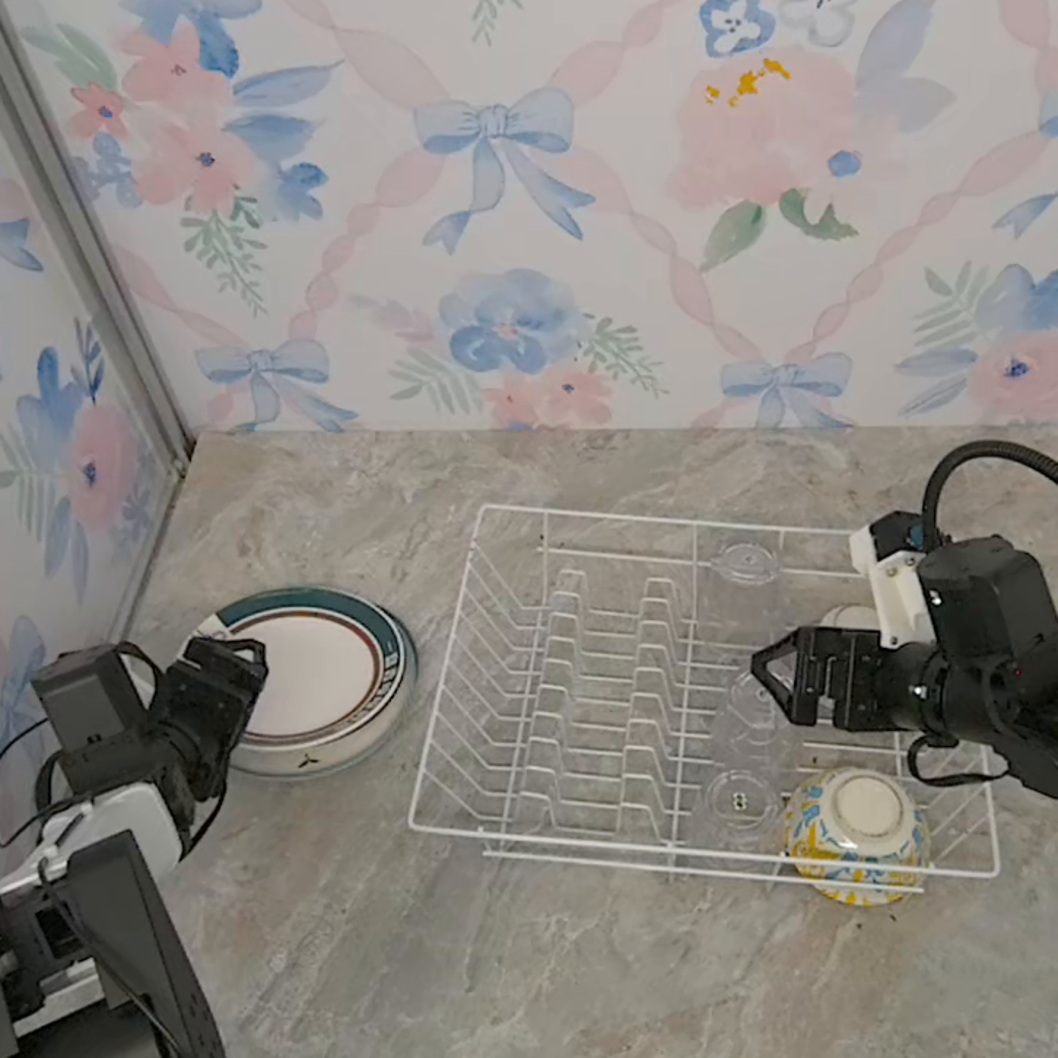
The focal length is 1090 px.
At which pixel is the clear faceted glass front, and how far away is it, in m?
(740, 804), 0.837 m
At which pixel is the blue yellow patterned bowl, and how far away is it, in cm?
(858, 835), 85.9 cm
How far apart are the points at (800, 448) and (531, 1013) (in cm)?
66.4
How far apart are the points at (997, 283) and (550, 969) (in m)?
0.780
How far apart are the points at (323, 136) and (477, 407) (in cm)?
33.9
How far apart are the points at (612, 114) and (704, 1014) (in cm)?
75.8
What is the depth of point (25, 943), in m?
0.490
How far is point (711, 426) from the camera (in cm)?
124.2
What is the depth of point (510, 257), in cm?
107.8
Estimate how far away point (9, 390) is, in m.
0.949
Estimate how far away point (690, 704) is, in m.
1.002
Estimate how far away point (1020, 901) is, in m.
0.902
